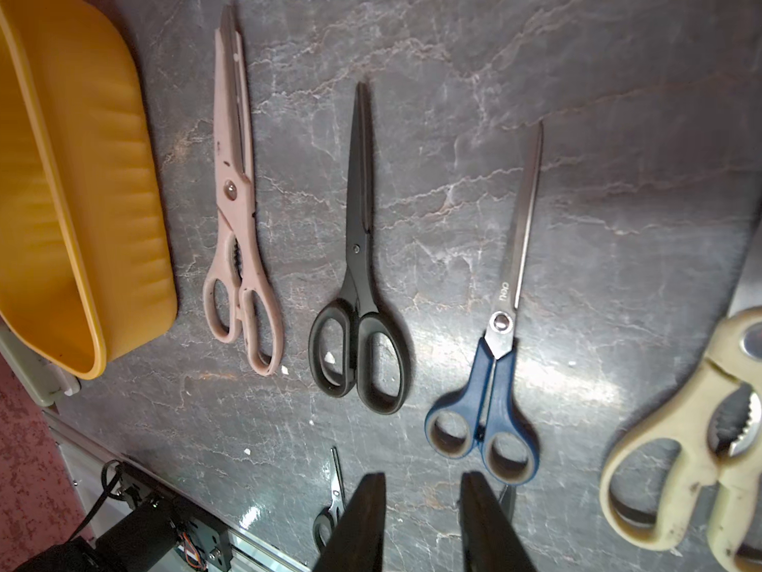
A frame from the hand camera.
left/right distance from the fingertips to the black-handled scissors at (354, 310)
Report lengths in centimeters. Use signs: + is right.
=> -4
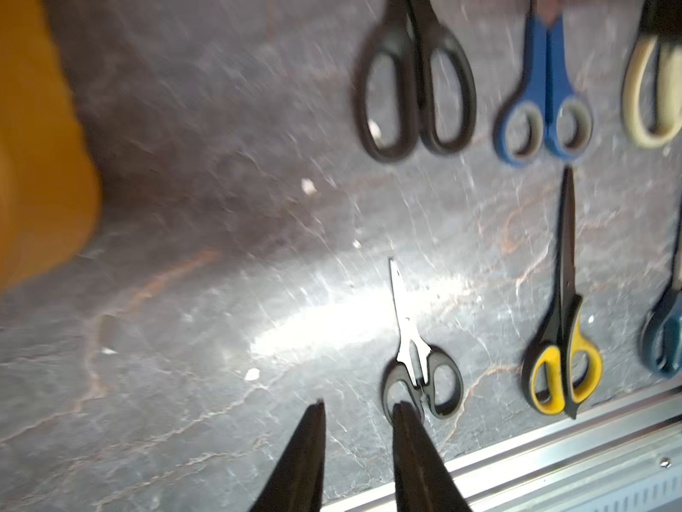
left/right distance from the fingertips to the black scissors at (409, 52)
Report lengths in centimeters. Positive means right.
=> 3
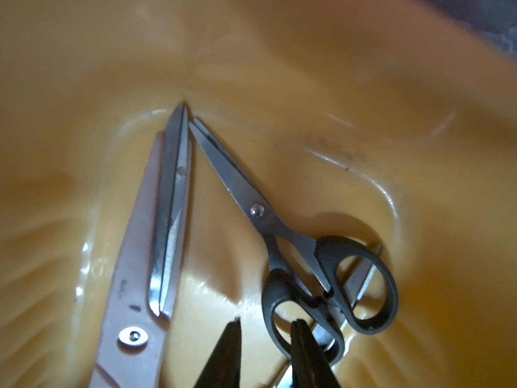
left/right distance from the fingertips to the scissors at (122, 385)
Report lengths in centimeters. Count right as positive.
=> -6
